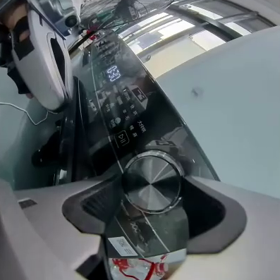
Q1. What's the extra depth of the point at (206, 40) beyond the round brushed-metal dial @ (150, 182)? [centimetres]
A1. 102.4

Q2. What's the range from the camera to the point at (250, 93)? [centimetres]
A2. 60.0

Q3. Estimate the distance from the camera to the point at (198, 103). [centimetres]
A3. 81.1

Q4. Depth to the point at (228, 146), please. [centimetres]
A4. 67.4

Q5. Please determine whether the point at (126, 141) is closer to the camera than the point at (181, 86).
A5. yes

